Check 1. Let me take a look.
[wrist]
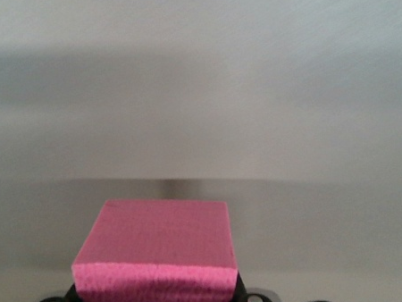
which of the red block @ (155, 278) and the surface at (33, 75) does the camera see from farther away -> The surface at (33, 75).
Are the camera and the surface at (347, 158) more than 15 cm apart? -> Yes.
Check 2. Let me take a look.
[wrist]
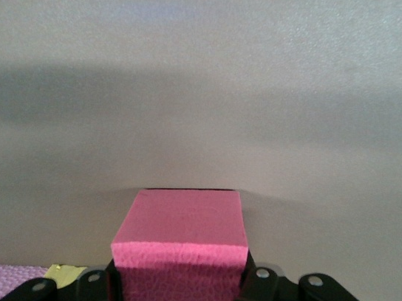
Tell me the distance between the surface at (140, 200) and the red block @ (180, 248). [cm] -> 4.9 cm.
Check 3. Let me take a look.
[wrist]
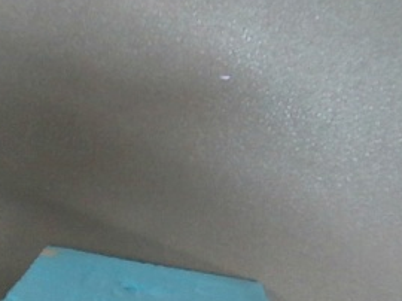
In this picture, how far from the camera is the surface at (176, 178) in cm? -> 15.4 cm.
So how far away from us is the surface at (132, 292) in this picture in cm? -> 12.8 cm.
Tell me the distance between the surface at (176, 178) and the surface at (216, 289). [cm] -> 3.1 cm.
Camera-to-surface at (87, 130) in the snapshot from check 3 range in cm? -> 15.1 cm.
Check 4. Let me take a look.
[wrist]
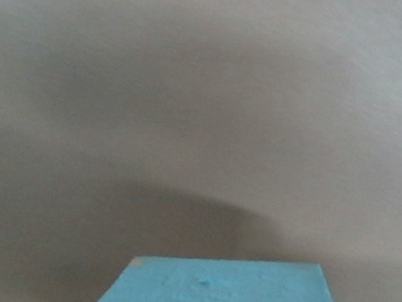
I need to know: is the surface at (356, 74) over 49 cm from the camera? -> No.
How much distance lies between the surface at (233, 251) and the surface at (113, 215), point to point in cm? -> 5.6 cm.
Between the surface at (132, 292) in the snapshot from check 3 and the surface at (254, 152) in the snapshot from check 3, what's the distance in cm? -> 5.0 cm.
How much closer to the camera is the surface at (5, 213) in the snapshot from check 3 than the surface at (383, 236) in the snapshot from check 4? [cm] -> 5.6 cm.
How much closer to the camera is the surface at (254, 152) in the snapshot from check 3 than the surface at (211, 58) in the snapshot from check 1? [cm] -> 3.6 cm.
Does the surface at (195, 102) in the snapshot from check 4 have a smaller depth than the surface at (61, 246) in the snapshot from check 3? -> No.
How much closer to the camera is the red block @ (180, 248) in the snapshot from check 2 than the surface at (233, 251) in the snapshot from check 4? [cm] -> 10.1 cm.
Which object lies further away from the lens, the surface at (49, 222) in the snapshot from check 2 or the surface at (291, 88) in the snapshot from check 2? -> The surface at (49, 222) in the snapshot from check 2.
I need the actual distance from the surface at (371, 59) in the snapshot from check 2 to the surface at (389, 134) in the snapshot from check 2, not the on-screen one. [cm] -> 4.4 cm.
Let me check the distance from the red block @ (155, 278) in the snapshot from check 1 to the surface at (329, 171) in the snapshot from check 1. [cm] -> 13.8 cm.
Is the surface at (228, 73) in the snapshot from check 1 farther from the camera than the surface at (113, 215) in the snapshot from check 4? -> No.
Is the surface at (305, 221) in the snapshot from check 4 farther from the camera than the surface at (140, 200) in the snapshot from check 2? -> Yes.
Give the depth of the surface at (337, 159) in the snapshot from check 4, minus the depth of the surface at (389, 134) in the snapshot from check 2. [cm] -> 4.5 cm.
